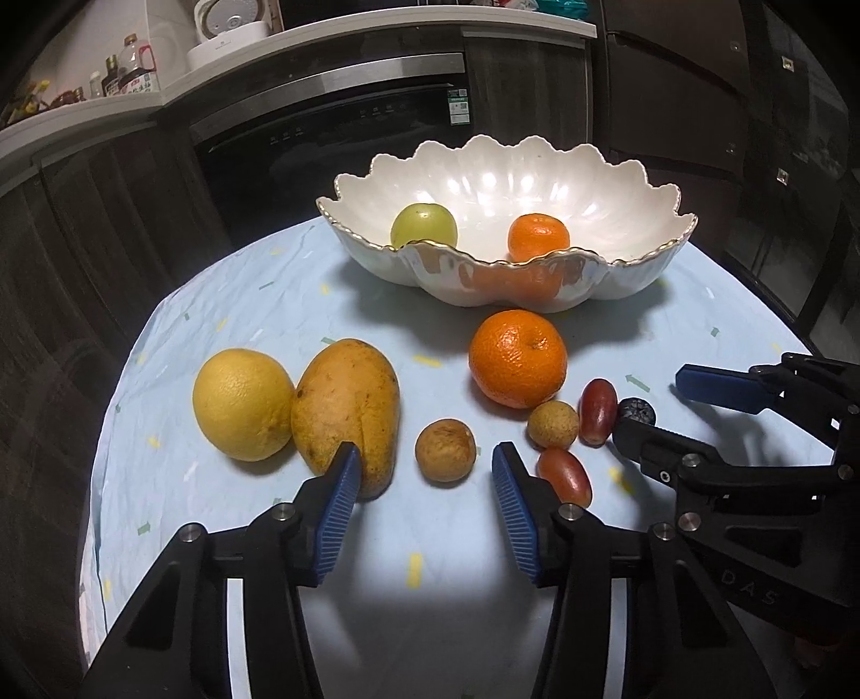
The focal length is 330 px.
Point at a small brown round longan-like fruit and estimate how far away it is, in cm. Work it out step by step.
Pixel: (445, 450)
Edges: (434, 422), (457, 481)
Apparent size = sqrt((457 - 434)**2 + (481 - 422)**2) = 63 px
Real size ~ 2.6 cm
Depth = focal length * real size / apparent size = 330 * 2.6 / 63 = 13.6 cm
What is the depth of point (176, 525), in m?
0.124
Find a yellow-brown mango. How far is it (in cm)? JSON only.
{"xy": [348, 409], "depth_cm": 13.1}
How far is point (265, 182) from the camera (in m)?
0.559
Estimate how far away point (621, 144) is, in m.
0.564
